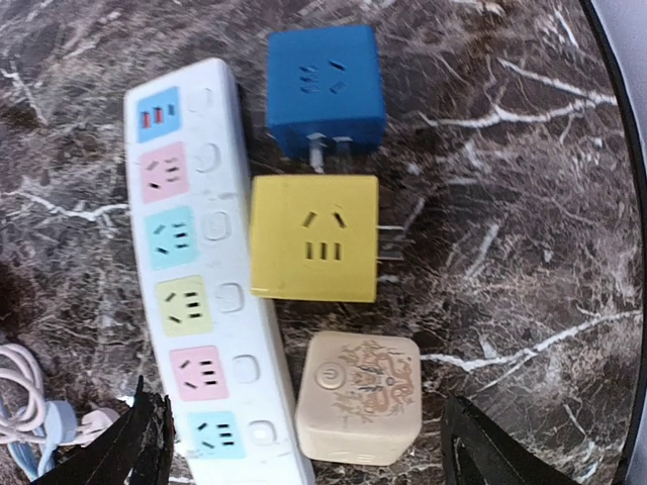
Is the spot at (226, 186) nearer the camera than the spot at (313, 75), or is it the reverse?
(a) the spot at (226, 186) (b) the spot at (313, 75)
(b) the spot at (313, 75)
Please tell me whether the spot at (209, 41) or the spot at (311, 360) is farther from the camera.
(a) the spot at (311, 360) (b) the spot at (209, 41)
(b) the spot at (209, 41)
Given 26 cm, is the spot at (505, 320) nearer the camera than that?
(a) Yes (b) No
(a) Yes
Camera-to-spot at (473, 163) range?
(a) 37 cm (b) 21 cm
(b) 21 cm
Give an estimate of the distance between the spot at (226, 186) and the spot at (224, 412).
(a) 13 cm (b) 7 cm (c) 4 cm (d) 2 cm
(a) 13 cm
Looking at this photo, what's the depth of the spot at (224, 412)?
(a) 9 cm (b) 13 cm (c) 19 cm
(c) 19 cm
What is the Euclidean distance between the spot at (473, 163) and the spot at (313, 75)?
(a) 7 cm (b) 22 cm (c) 12 cm
(c) 12 cm
